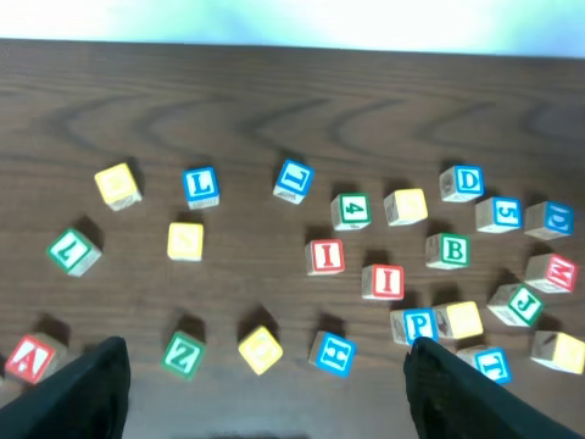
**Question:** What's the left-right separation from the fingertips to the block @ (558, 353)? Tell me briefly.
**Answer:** It's 0.282 m right.

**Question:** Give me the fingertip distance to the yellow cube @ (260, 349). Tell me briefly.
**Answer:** 0.263 m in a straight line.

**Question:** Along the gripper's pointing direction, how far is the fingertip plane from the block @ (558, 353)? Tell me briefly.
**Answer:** Something like 0.211 m.

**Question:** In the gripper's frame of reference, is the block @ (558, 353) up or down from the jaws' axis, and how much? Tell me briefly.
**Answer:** It's 0.208 m down in the gripper's frame.

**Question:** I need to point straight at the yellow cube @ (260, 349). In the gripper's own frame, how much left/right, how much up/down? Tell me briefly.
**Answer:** Go 0.004 m left and 0.181 m down.

